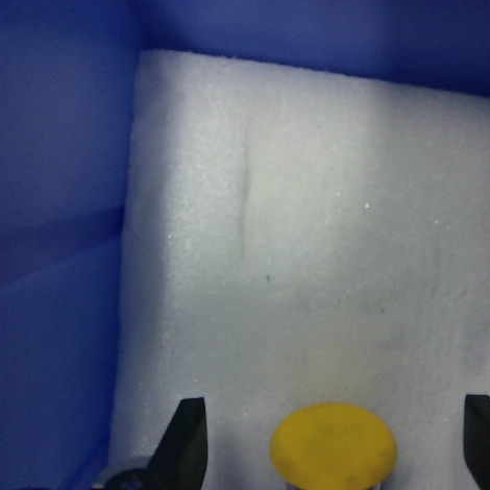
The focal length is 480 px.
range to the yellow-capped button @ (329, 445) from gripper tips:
0.015 m.
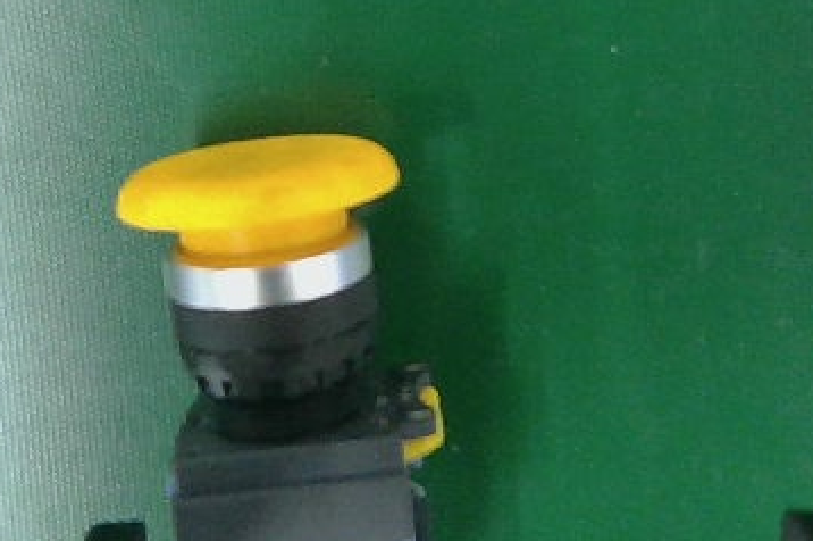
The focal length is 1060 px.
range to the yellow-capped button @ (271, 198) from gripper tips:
0.061 m.
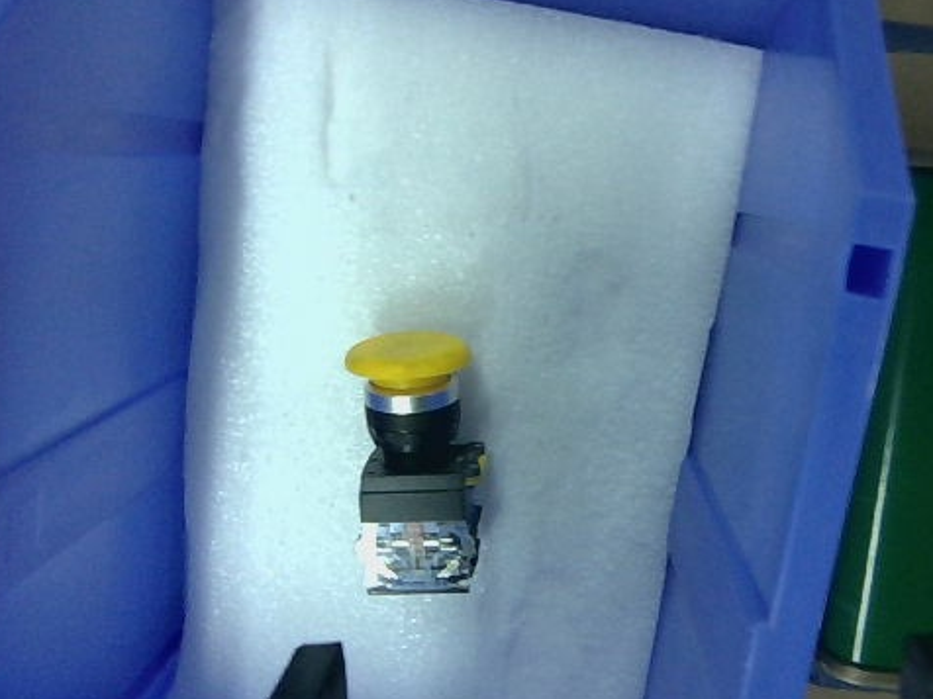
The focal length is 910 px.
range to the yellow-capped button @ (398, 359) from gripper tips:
0.131 m.
